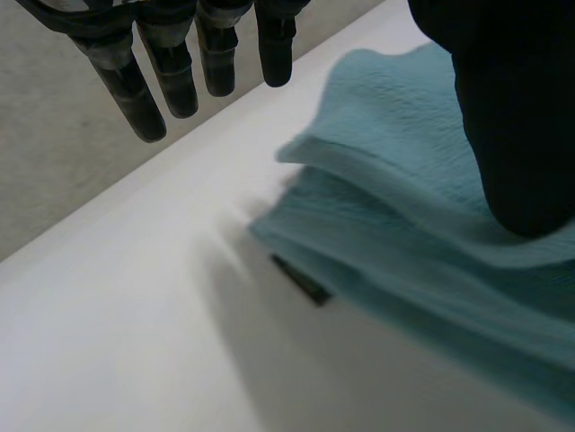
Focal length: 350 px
Judging by depth only, is the spot at pixel [261, 155] nearer to the viewer than the spot at pixel [160, 317]? True or false?

false

Check whether the spot at pixel [258, 369] lies at a greater depth than the spot at pixel [26, 138]. True or false?

false

Which has more distance from the camera: the spot at pixel [264, 112] or the spot at pixel [188, 121]? Reply in plain English.

In this photo, of the spot at pixel [188, 121] and the spot at pixel [264, 112], the more distant one is the spot at pixel [188, 121].

dist the spot at pixel [145, 259] to the spot at pixel [160, 317], in centimeters? Reply in plain English.

In the real scene, the spot at pixel [145, 259] and the spot at pixel [160, 317] are separated by 7.3 cm, point to point.

Would you say the spot at pixel [145, 259] sits under 60 cm away from the camera? True or false?

true

